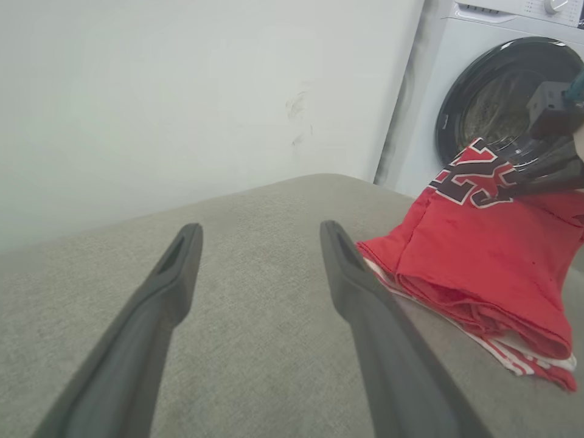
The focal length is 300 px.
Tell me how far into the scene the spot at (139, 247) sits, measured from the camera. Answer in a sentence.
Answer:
In this image, the depth of the spot at (139, 247) is roughly 0.309 metres.
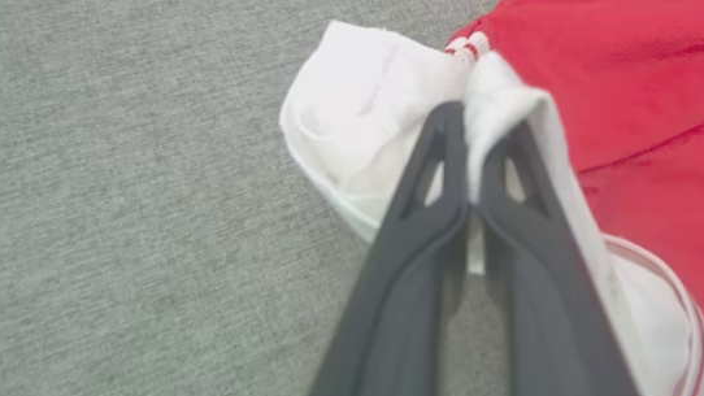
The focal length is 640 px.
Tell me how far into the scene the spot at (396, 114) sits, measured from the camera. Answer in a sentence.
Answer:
In this image, the depth of the spot at (396, 114) is roughly 0.133 metres.
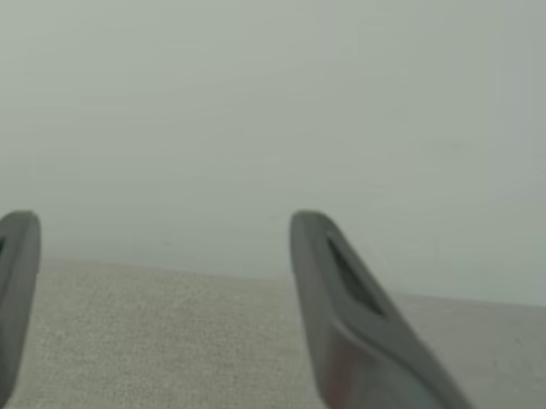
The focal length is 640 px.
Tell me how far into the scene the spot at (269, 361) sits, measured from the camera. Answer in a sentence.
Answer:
In this image, the depth of the spot at (269, 361) is roughly 0.395 metres.
